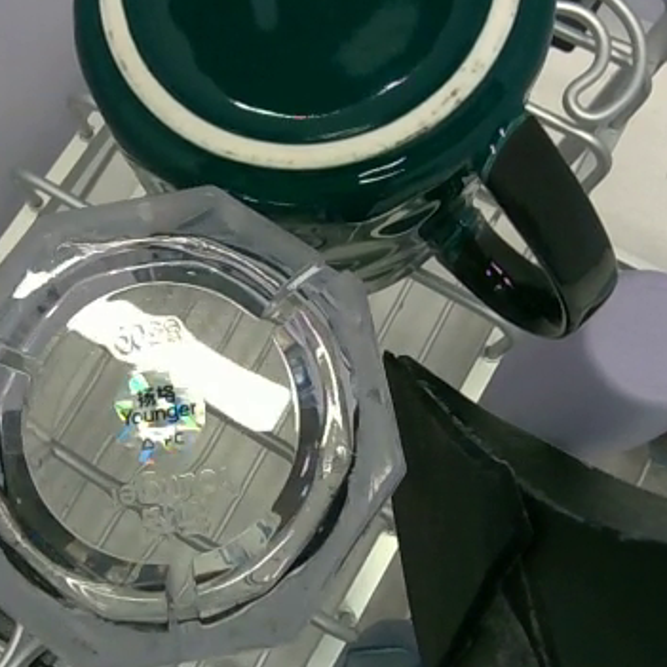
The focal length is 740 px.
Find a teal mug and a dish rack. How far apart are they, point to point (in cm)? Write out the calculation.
Teal mug: pixel (318, 6), depth ≈ 12.2 cm
Dish rack: pixel (588, 78), depth ≈ 19.6 cm
Difference in the image plane ≈ 8.2 cm
Depth difference = 19.6 − 12.2 = 7.4 cm
Straight-line distance = √(difference in the image plane² + depth difference²) = √(8.2² + 7.4²) = 11.0 cm
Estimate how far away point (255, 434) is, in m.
0.102
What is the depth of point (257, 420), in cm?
10.2
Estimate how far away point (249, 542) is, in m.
0.099
